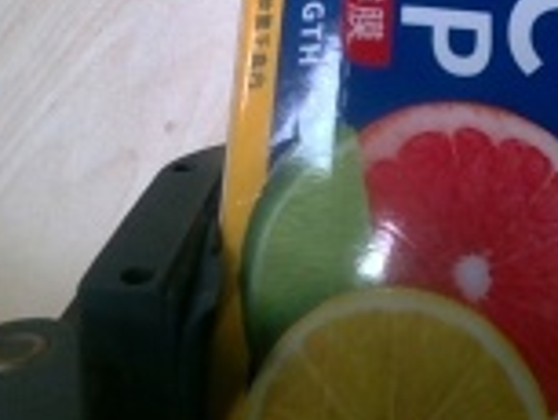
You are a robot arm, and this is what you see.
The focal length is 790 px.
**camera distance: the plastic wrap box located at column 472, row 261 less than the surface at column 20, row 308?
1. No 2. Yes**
2

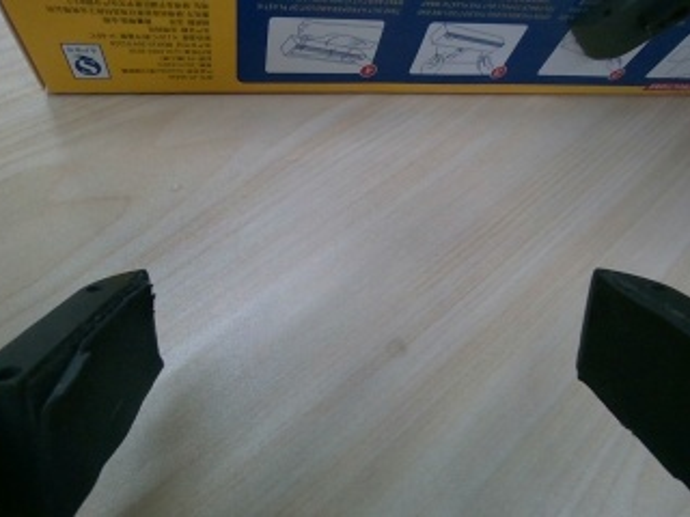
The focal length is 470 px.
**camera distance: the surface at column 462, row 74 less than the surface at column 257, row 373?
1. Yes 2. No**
2

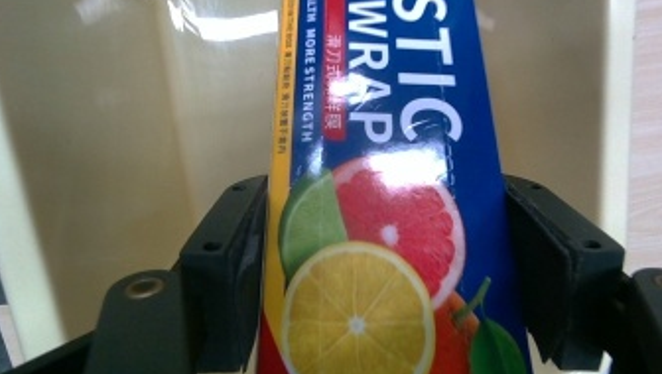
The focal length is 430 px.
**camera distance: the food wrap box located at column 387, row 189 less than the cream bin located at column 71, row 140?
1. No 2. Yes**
2

